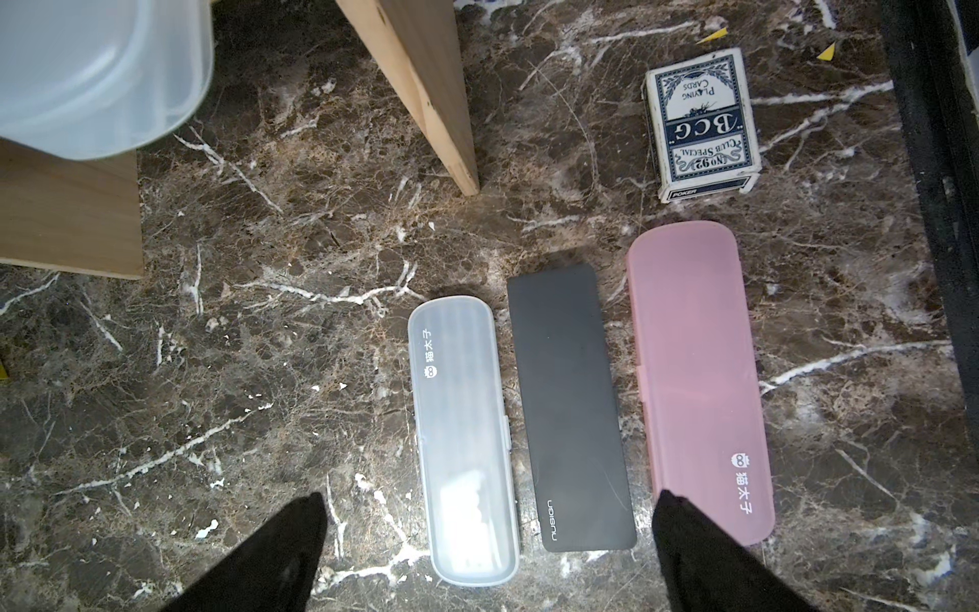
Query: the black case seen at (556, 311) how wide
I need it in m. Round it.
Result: For the black case seen at (556, 311), the width is 0.07 m.
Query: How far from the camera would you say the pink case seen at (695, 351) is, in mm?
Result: From where the picture was taken, the pink case seen at (695, 351) is about 254 mm away.
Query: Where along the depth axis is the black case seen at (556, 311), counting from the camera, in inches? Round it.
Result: The range from the camera to the black case seen at (556, 311) is 11 in.
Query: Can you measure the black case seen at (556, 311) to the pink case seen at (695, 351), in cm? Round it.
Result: In the real scene, the black case seen at (556, 311) and the pink case seen at (695, 351) are separated by 10 cm, point to point.
